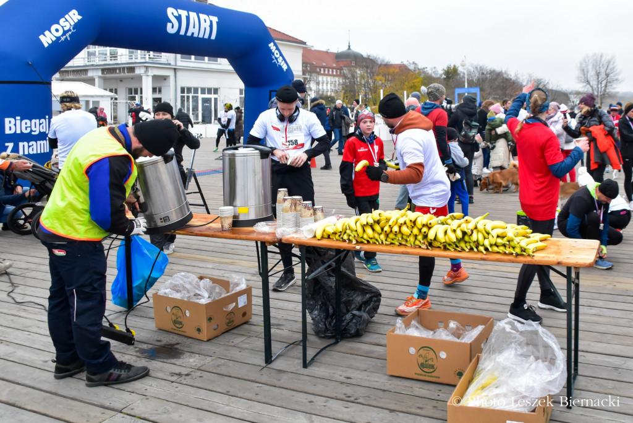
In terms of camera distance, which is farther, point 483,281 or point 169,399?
point 483,281

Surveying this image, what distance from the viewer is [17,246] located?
6.89 metres

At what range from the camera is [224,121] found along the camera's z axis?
1970 cm

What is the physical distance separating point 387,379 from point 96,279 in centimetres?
183

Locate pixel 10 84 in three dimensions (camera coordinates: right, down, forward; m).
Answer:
(-3.74, -1.55, 6.62)

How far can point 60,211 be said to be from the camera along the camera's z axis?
3.00 meters

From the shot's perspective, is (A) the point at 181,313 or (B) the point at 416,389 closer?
(B) the point at 416,389

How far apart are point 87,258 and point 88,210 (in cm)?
27

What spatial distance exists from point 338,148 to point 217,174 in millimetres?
5299

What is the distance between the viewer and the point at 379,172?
12.1ft

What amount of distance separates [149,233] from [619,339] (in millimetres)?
3337

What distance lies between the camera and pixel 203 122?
144 feet

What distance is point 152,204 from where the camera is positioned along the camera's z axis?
3500 mm

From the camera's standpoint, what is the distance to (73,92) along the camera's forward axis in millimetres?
6629

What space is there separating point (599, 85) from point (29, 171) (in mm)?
55105

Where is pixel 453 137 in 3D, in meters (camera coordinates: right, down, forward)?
(2.06, -1.11, 8.16)

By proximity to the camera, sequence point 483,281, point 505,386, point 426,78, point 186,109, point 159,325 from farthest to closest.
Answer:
point 426,78
point 186,109
point 483,281
point 159,325
point 505,386

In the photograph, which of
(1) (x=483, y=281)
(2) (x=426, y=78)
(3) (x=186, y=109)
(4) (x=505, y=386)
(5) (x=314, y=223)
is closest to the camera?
(4) (x=505, y=386)

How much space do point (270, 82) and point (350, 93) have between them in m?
42.9

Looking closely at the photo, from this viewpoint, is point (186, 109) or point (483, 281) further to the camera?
point (186, 109)

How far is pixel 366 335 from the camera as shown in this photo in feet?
13.1

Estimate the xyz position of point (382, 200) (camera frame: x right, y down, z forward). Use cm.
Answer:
(123, -20, 1013)

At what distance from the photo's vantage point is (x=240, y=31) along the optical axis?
377 inches
